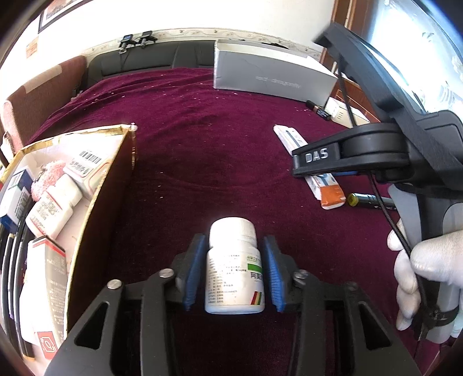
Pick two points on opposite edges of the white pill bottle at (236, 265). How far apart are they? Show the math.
Real size ≈ 3.2 cm
Edges: (205, 265), (262, 265)
Apparent size = 262 - 205 = 57 px
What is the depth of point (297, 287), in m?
0.070
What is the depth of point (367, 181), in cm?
20.9
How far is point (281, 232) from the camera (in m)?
0.141
